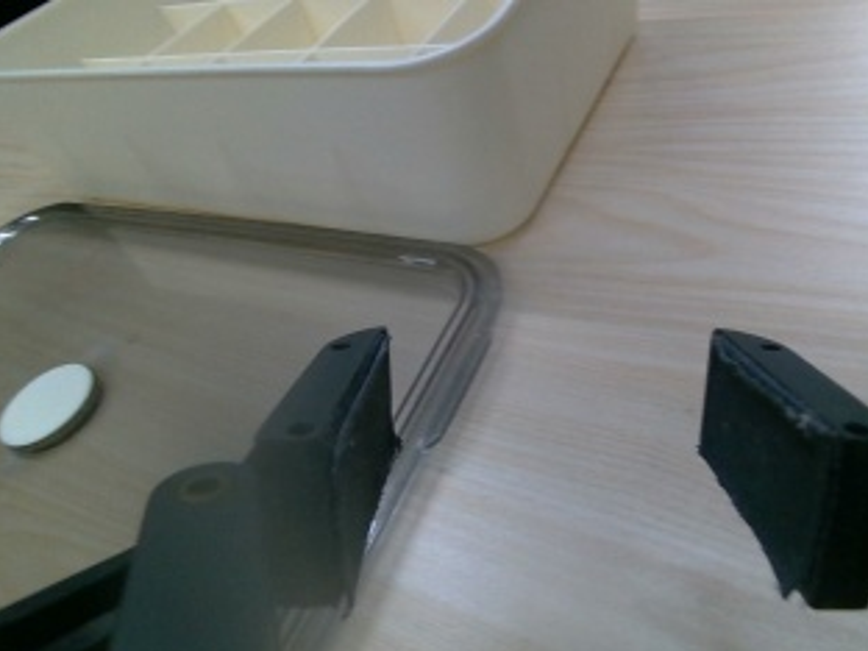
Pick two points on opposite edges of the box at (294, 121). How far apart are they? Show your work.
Actual span ≈ 26.0 cm
Opposite edges: (9, 121), (582, 121)
Span in the image = 582 − 9 = 573 px
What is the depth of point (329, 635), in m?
0.15
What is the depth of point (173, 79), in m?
0.21
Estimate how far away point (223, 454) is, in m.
0.19
